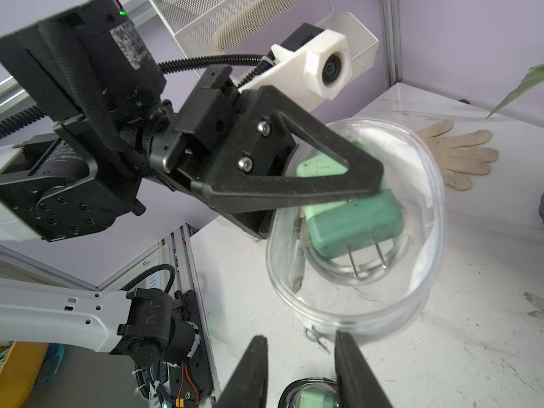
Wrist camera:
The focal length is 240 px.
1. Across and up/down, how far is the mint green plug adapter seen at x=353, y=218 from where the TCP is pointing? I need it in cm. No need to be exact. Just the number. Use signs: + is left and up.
[-2, 4]
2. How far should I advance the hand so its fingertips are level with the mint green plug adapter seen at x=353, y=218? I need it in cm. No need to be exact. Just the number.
3
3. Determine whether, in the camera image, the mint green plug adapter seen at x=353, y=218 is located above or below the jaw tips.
above
